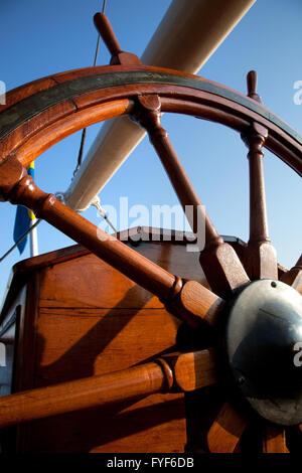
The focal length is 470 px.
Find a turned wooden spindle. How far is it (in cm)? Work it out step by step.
Position in the image: (188, 197)
Endpoints: (140, 97), (233, 288)
Span in pixels = sqrt((233 - 140)^2 + (288 - 97)^2) = 212 px
Actual span: about 37.6 cm
Depth = focal length * actual span / span in pixels = 470 * 37.6 / 212 = 83.4 cm
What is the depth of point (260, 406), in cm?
73.6
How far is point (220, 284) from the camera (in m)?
0.811
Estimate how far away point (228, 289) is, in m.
0.795
